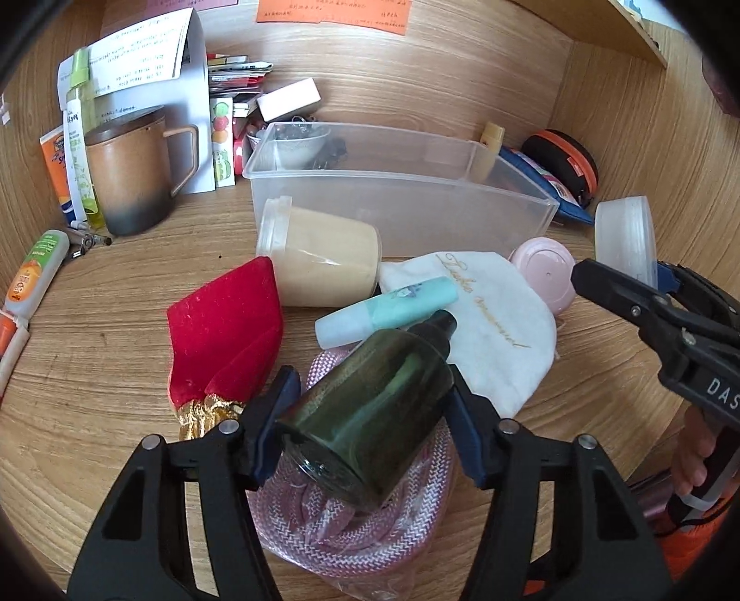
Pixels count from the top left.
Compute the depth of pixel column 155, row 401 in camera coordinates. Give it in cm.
12 centimetres.
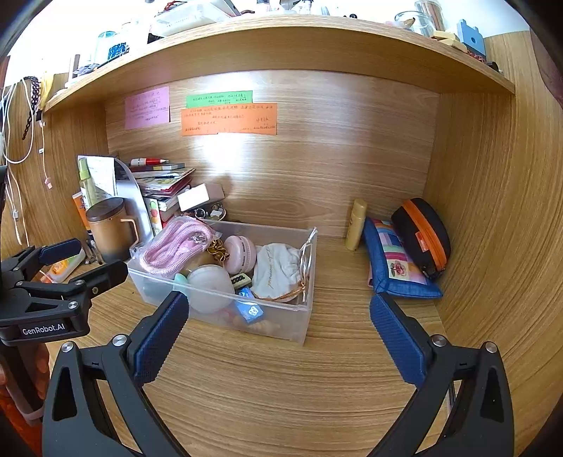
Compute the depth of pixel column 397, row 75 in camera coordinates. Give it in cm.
26 centimetres.
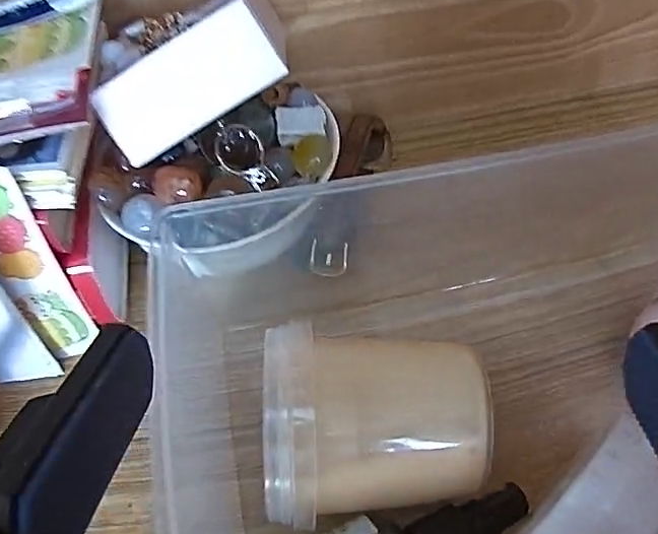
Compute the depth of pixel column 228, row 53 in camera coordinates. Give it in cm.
21 centimetres.
